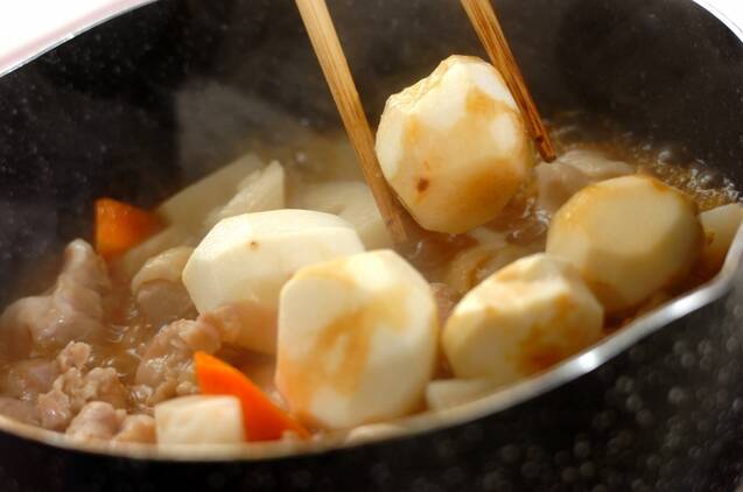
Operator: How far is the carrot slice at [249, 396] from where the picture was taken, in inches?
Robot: 16.1
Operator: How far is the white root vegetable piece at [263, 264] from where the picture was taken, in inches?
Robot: 17.5
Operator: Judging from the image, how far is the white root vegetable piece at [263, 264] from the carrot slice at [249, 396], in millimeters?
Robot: 50
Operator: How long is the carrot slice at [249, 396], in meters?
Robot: 0.034
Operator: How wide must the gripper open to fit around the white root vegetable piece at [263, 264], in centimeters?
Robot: 3.8
